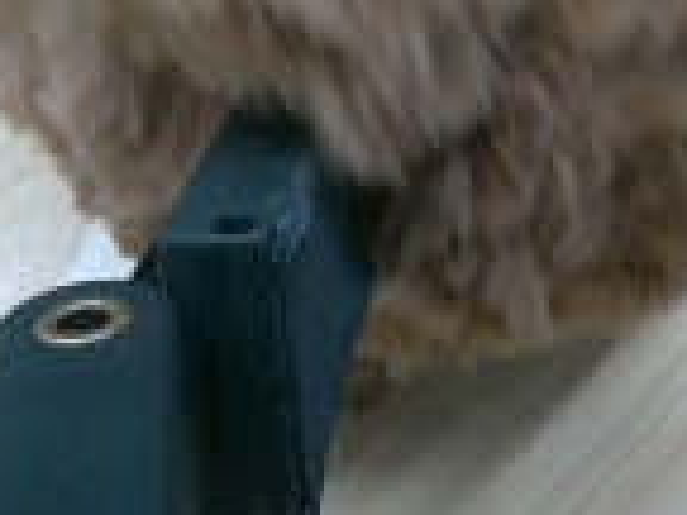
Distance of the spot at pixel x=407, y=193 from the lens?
0.108 m.
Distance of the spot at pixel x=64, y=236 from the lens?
0.202 m.
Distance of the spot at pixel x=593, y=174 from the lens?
0.111 m.
